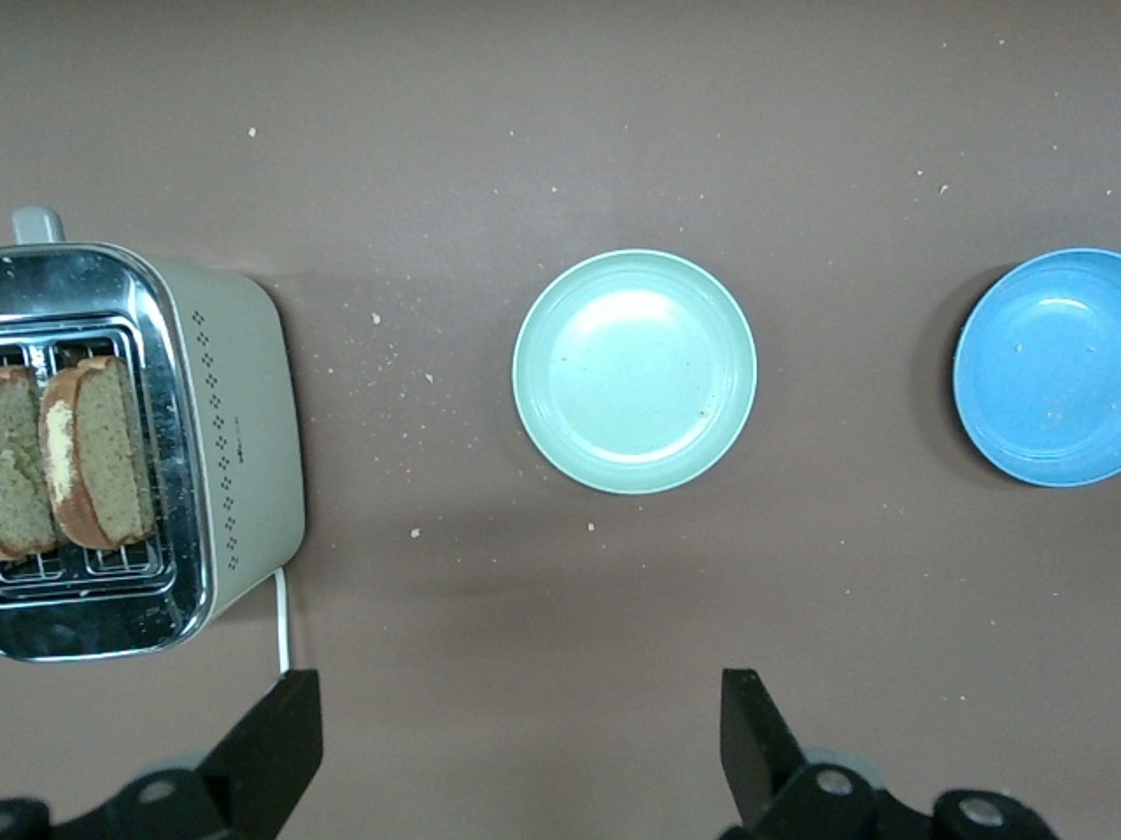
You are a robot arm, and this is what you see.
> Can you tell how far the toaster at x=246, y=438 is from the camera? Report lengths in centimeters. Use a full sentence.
The toaster at x=246, y=438 sits 46.4 cm from the camera.
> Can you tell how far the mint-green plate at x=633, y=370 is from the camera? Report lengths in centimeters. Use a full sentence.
The mint-green plate at x=633, y=370 sits 56.9 cm from the camera.
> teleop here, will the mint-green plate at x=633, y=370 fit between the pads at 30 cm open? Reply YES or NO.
YES.
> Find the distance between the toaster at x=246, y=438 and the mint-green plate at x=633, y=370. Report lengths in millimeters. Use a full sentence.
From the toaster at x=246, y=438 to the mint-green plate at x=633, y=370 it is 300 mm.
